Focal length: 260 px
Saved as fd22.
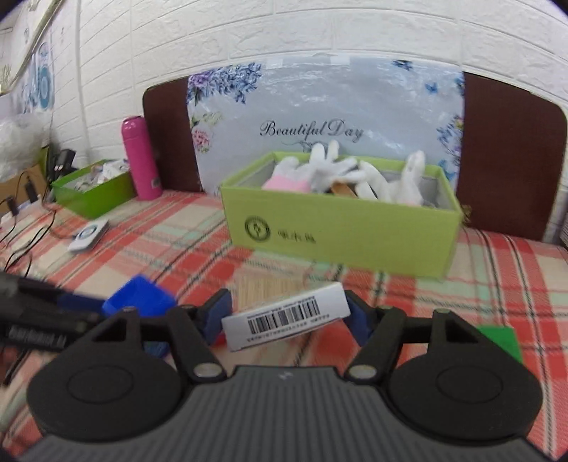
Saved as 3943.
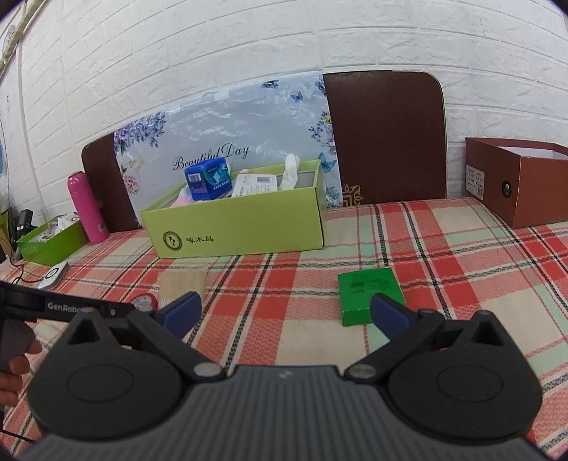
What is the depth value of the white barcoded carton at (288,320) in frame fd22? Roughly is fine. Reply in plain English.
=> Roughly 12 centimeters from the viewpoint.
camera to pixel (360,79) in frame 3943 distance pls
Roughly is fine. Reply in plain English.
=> Estimated at 39 centimeters.
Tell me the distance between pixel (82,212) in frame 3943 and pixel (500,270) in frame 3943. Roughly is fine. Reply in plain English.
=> roughly 84 centimeters
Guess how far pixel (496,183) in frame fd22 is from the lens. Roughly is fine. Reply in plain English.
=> It's about 31 centimeters away.
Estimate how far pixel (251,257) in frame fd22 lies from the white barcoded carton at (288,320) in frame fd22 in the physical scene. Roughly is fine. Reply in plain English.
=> They're about 21 centimeters apart.
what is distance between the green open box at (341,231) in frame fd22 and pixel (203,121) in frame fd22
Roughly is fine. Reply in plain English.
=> Around 35 centimeters.
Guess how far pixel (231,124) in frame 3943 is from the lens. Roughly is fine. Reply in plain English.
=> 45 centimeters from the camera.
